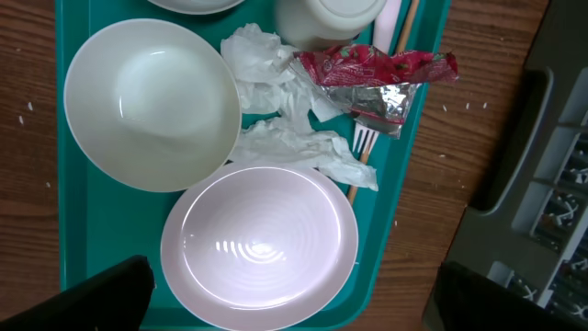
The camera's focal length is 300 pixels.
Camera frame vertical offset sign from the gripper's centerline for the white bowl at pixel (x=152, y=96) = up
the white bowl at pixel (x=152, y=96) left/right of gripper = left
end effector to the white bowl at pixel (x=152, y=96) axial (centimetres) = 17.4
